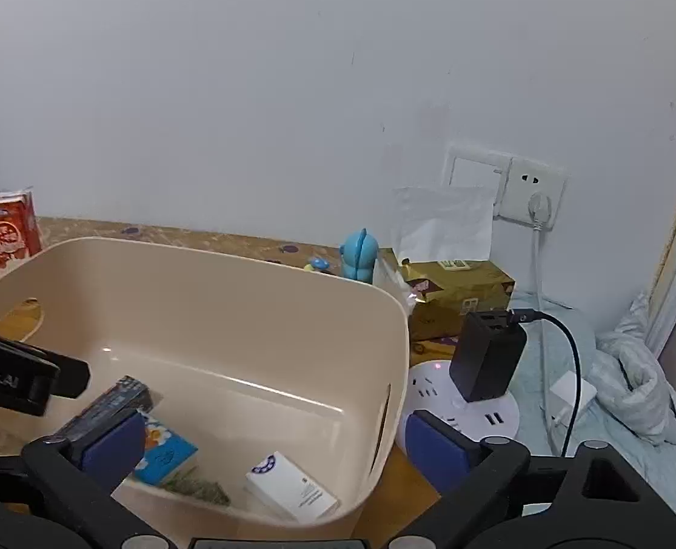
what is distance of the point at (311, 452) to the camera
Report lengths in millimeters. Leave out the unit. 325
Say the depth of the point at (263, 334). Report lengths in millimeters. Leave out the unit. 360
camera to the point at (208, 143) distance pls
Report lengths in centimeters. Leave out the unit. 60.7
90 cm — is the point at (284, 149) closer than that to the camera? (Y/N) Y
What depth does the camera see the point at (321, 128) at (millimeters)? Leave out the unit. 585
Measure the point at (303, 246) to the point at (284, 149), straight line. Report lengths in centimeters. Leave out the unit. 14.1
